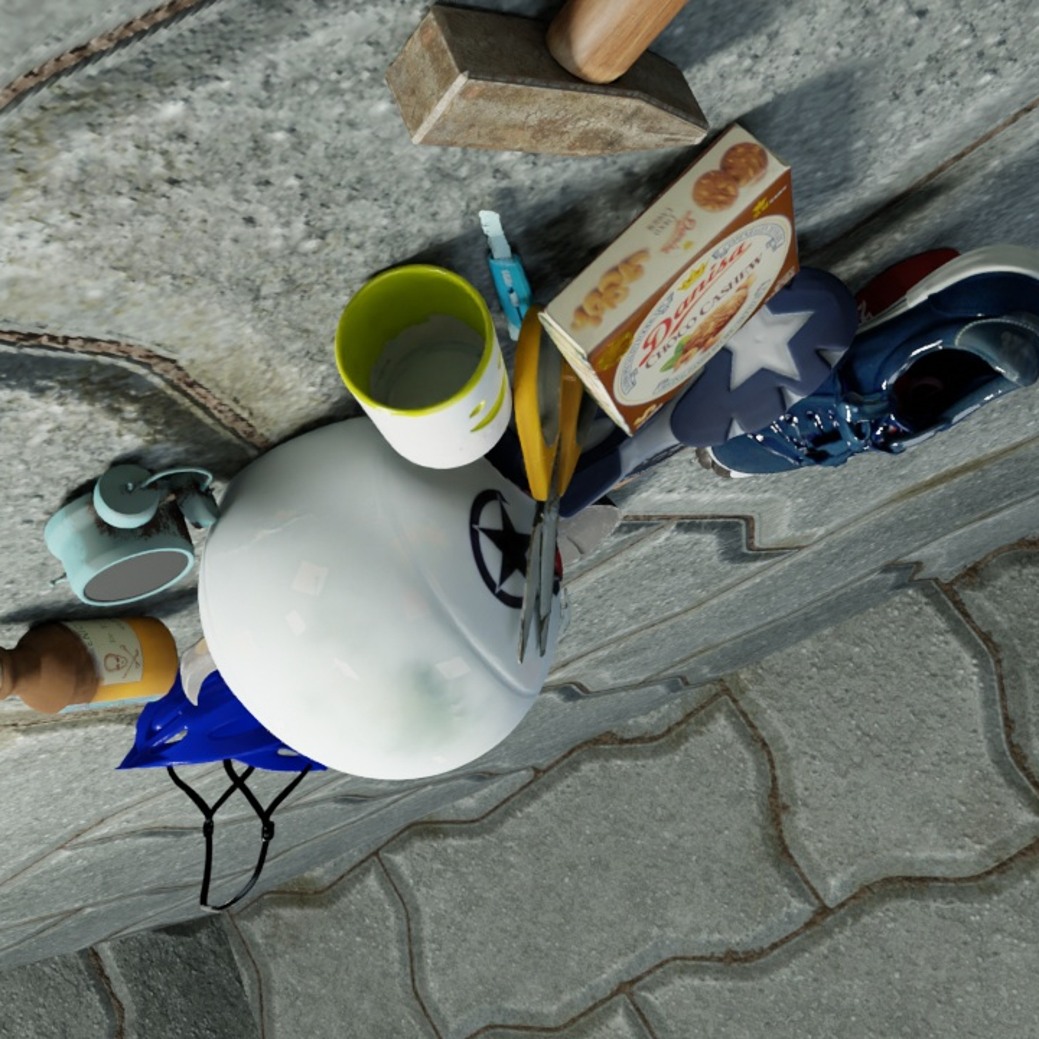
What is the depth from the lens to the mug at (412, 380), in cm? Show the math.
Edge pixels: (425, 265), (426, 468)
Real span parallel to the image plane ~ 11.1 cm
Span in pixels = sqrt((426 - 425)**2 + (468 - 265)**2) = 203 px
Focal length ~ 1320 px
Distance from the camera = focal length * real span / span in pixels = 1320 * 11.1 / 203 = 72.2 cm
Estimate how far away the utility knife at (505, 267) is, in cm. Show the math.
Edge pixels: (480, 210), (519, 334)
Real span parallel to the image plane ~ 7.2 cm
Span in pixels = sqrt((519 - 480)**2 + (334 - 210)**2) = 130 px
Distance from the camera = focal length * real span / span in pixels = 1320 * 7.2 / 130 = 73.1 cm
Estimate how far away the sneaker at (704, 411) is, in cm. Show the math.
Edge pixels: (522, 487), (853, 298)
Real span parallel to the image plane ~ 26.3 cm
Span in pixels = sqrt((853 - 522)**2 + (487 - 298)**2) = 381 px
Distance from the camera = focal length * real span / span in pixels = 1320 * 26.3 / 381 = 91.1 cm
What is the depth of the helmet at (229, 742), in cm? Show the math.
Edge pixels: (135, 726), (269, 847)
Real span parallel to the image plane ~ 16.5 cm
Span in pixels = sqrt((269 - 135)**2 + (847 - 726)**2) = 181 px
Distance from the camera = focal length * real span / span in pixels = 1320 * 16.5 / 181 = 120.3 cm
